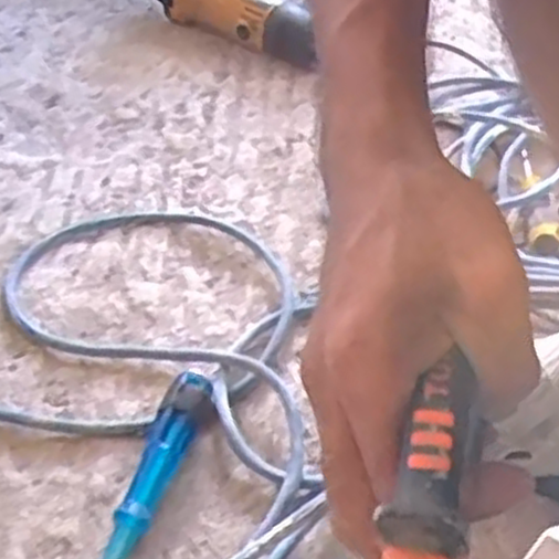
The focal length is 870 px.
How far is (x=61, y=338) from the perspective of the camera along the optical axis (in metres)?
0.626

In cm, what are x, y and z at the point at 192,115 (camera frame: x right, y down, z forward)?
(-8.2, -15.7, 83.4)

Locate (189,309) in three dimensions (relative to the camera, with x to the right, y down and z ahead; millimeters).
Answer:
(-66, 22, 657)

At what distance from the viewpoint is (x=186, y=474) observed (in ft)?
1.827

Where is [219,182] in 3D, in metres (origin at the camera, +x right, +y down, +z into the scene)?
(-0.052, -0.085, 0.765)

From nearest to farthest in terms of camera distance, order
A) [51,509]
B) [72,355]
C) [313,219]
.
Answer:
[51,509] → [72,355] → [313,219]

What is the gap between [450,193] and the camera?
11.03 inches

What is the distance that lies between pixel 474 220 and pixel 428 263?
2.3cm

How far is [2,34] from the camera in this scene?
35.37 inches

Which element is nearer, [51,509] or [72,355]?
[51,509]

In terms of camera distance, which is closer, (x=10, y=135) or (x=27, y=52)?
(x=10, y=135)

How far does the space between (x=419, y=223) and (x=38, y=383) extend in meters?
0.394

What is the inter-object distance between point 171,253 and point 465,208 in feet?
1.453

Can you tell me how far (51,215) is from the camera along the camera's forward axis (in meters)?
0.723

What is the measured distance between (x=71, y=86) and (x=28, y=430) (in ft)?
1.322

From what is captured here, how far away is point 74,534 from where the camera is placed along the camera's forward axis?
1.723 ft

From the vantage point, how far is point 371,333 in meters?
0.264

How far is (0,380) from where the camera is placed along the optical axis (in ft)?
1.968

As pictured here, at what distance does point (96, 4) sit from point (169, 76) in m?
0.162

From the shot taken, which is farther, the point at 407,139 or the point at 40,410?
the point at 40,410

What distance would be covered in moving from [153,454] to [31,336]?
0.146m

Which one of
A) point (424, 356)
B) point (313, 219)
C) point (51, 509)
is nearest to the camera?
point (424, 356)

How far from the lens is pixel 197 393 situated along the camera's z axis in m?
0.569
